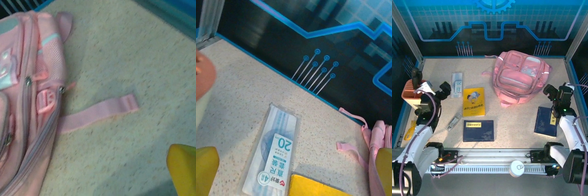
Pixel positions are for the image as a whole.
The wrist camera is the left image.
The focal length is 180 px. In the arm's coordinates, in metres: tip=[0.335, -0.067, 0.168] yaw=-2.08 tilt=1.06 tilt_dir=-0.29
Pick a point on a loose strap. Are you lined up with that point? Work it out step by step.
Loose strap: pixel (98, 111)
Spot straight below the gripper: (124, 180)
Gap right in the image ≈ -0.024 m
Gap up in the image ≈ 0.093 m
Image right, in the arm's axes = (cos(yaw), sin(yaw)) = (cos(-2.08), sin(-2.08)) = (-0.487, -0.873)
Image up, in the arm's axes = (-sin(yaw), cos(yaw)) = (0.873, -0.487)
Move = gap right × image right + gap up × image up = -0.024 × (-0.487, -0.873) + 0.093 × (0.873, -0.487) = (0.093, -0.024) m
Target = tip + move = (0.335, -0.067) + (0.093, -0.024) = (0.428, -0.091) m
Distance to move = √(0.093² + (-0.024)²) = 0.096 m
Lined up (within 0.02 m)? 0.096 ≥ 0.02, so no
